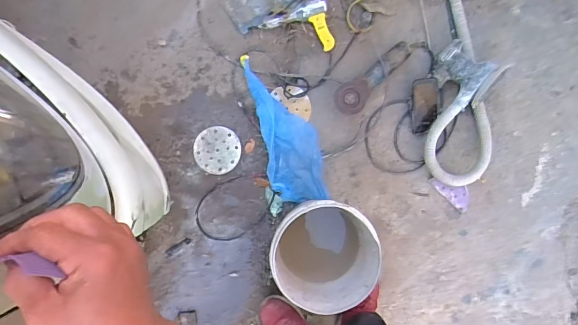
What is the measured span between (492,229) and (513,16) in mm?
644

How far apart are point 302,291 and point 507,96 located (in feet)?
2.738

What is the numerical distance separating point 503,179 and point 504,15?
1.616 feet

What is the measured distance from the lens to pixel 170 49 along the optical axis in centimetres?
116.6

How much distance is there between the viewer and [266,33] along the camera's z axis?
3.867 ft

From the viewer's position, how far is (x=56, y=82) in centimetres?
63.8

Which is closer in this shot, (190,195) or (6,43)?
(6,43)

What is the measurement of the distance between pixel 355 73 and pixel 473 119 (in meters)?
0.374

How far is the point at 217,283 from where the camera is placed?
1.184m

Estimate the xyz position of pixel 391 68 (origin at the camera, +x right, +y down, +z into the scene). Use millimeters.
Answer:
(291, -266, 1118)

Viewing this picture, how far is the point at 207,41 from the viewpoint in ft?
3.856

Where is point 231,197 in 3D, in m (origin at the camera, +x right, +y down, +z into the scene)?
(-0.175, 0.106, 1.195)

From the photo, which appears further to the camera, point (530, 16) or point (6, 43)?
point (530, 16)

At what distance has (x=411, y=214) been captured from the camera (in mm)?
1181

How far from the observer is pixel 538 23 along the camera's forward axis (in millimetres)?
1181

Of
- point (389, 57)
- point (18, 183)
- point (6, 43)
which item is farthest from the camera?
point (389, 57)

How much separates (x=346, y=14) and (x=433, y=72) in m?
0.307

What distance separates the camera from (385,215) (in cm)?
117.9

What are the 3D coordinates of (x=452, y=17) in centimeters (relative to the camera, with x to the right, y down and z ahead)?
(48.1, -42.8, 115.5)

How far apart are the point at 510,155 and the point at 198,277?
3.311 feet

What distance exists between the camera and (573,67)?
1208 mm

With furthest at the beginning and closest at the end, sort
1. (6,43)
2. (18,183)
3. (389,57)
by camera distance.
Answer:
(389,57), (6,43), (18,183)
